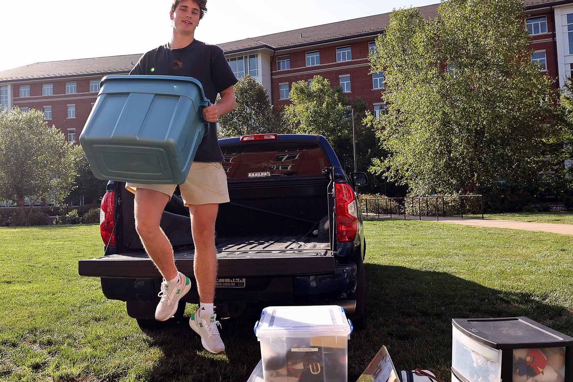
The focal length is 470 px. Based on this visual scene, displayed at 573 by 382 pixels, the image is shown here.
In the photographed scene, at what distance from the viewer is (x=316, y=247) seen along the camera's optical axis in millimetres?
3702

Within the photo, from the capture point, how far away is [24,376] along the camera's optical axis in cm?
303

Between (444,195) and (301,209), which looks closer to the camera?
(301,209)

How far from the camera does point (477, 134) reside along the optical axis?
27161 millimetres

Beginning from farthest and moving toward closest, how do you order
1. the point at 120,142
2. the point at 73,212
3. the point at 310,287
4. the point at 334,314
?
the point at 73,212 → the point at 310,287 → the point at 120,142 → the point at 334,314

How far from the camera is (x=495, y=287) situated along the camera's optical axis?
549 centimetres

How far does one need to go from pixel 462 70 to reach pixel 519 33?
3968 mm

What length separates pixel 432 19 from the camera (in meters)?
29.5

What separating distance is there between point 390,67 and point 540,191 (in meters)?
12.2

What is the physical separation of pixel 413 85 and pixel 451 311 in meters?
26.4

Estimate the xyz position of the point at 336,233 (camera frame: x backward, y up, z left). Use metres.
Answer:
(-3.48, -0.32, -0.38)

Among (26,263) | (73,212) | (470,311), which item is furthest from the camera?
(73,212)

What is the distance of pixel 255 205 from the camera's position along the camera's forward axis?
16.9 feet

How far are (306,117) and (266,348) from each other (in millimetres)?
38482

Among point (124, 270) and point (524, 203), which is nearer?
point (124, 270)

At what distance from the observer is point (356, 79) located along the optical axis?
4608 cm

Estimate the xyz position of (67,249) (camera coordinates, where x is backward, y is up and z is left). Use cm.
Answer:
(-1164, -145, 543)

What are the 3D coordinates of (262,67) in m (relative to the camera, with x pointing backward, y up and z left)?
(-48.44, 12.43, 2.41)

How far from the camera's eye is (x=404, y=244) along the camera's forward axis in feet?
35.5

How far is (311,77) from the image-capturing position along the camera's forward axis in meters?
47.0

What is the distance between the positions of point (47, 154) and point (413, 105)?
85.6 feet

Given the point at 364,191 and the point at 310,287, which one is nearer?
the point at 310,287

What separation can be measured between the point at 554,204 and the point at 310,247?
99.5ft
